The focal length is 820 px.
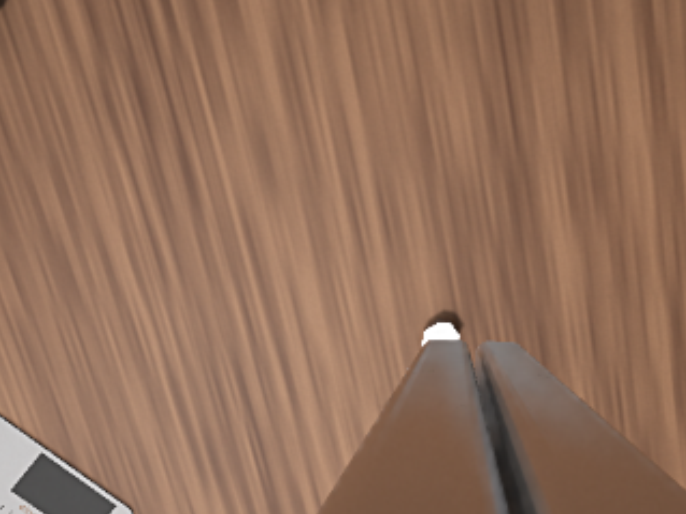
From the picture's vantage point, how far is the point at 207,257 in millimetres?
201

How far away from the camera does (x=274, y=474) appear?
219mm

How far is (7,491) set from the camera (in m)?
0.230

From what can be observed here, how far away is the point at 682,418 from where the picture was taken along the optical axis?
19.9cm

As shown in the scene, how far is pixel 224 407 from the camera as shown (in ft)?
0.702

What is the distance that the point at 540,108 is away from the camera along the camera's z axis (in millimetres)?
180

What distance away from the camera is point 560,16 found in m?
0.173
